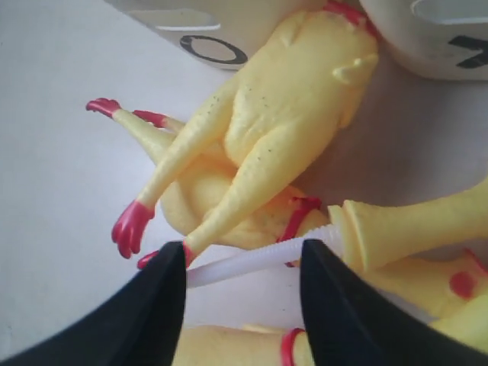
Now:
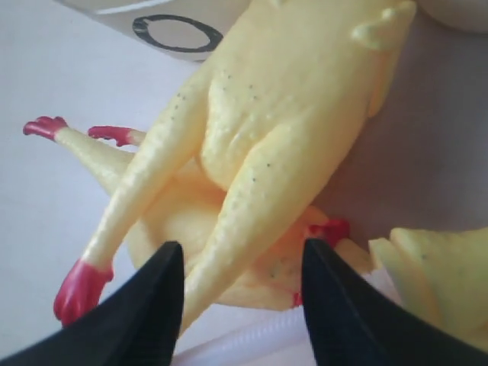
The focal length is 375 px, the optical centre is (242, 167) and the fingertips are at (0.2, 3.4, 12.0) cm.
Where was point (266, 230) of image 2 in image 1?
[263, 192]
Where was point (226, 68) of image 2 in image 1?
[248, 83]
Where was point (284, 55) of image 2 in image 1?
[287, 80]
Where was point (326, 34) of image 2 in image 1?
[316, 70]
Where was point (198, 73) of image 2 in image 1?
[228, 83]
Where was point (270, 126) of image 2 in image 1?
[273, 125]
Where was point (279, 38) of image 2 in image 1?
[285, 68]
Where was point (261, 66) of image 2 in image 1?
[272, 85]
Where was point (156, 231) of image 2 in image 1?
[186, 189]
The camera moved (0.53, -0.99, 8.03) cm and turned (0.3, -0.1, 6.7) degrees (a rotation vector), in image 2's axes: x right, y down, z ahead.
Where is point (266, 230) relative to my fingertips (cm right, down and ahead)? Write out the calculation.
In image 1: (263, 192)
Lens distortion: small
Without the rotation = (263, 192) rotated by (-0.3, 0.1, -6.7) degrees = (267, 191)
Disparity in y = 191 - 230 = -39 px
Pixels from centre = 191 - 167 = 24 px
Depth = (focal length × move down - pixels from centre × move ahead) / disparity = (375 × (-0.99) - 24 × 8.03) / (-39) = (-371.25 - 192.72) / (-39) = -563.97 / (-39) = 14.5 cm
Right of the camera = (x - centre x) × depth / focal length = (266 - 242) × 14.5 / 375 = 0.9 cm
Down from the camera = (y - centre y) × depth / focal length = (230 - 167) × 14.5 / 375 = 2.4 cm
Offset = (right, down, depth) - fingertips = (0.9, 2.4, 14.5) - (0.2, 3.4, 12.0) = (0.7, -1.0, 2.5) cm
Between the fingers? no
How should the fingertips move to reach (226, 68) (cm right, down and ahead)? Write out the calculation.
In image 1: (248, 83)
Lens distortion: small
Without the rotation = (248, 83) rotated by (-0.3, 0.1, -6.7) degrees = (239, 85)
Disparity in y = 85 - 68 = 17 px
Pixels from centre = 85 - 167 = -82 px
Depth = (focal length × move down - pixels from centre × move ahead) / disparity = (375 × (-0.99) - (-82) × 8.03) / 17 = (-371.25 - (-658.46)) / 17 = 287.21 / 17 = 16.9 cm
Right of the camera = (x - centre x) × depth / focal length = (226 - 242) × 16.9 / 375 = -0.7 cm
Down from the camera = (y - centre y) × depth / focal length = (68 - 167) × 16.9 / 375 = -4.5 cm
Offset = (right, down, depth) - fingertips = (-0.7, -4.5, 16.9) - (0.2, 3.4, 12.0) = (-0.9, -7.9, 4.9) cm
Between the fingers? no
